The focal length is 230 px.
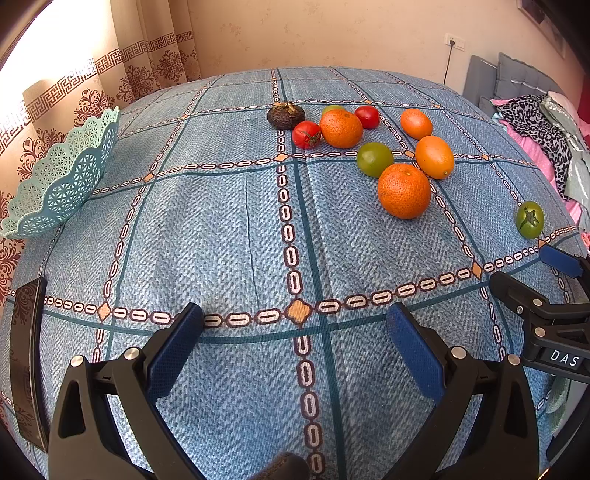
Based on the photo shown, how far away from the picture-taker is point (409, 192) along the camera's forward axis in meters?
0.12

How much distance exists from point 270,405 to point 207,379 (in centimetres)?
3.4

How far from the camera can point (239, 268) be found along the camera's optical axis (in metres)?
0.13

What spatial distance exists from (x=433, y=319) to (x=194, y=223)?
164 millimetres

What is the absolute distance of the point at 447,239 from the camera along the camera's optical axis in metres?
0.13

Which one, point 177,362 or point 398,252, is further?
point 398,252

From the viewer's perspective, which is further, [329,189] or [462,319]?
[329,189]

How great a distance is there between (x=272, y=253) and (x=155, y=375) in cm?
9.2

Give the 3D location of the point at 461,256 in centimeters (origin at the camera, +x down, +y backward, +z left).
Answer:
(1.0, -12.6, -11.8)

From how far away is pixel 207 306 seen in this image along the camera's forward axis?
11.6 cm

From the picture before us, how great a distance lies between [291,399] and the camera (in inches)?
3.47

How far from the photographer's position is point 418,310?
0.11 metres

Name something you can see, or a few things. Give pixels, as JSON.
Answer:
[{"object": "curtain", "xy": [92, 74]}, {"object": "basket", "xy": [70, 174]}]

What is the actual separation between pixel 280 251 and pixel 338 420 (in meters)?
0.10

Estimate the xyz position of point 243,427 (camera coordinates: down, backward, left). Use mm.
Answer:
(88, -79, 23)

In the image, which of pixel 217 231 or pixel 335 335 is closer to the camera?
pixel 335 335

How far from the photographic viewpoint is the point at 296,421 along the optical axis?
81mm

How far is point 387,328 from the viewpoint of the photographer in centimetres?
10.7
